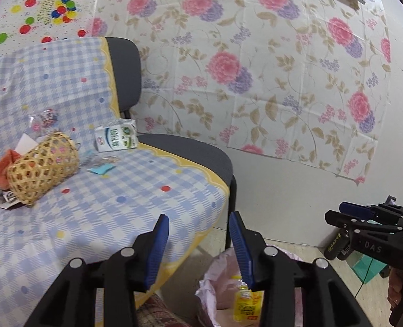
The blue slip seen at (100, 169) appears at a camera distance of twelve inches.
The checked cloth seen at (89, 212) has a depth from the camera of eight inches.
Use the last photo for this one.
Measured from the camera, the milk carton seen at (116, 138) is sixteen inches away.
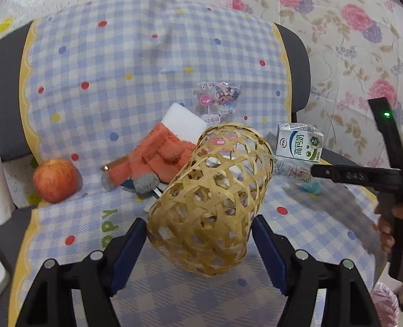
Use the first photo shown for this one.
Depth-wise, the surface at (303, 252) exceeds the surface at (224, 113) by four inches.
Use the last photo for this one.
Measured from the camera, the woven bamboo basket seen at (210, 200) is four inches away.
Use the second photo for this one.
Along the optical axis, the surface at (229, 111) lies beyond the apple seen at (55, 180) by six inches.
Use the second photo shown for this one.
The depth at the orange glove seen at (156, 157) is eight inches.
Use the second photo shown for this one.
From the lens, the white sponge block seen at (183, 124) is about eleven inches away.
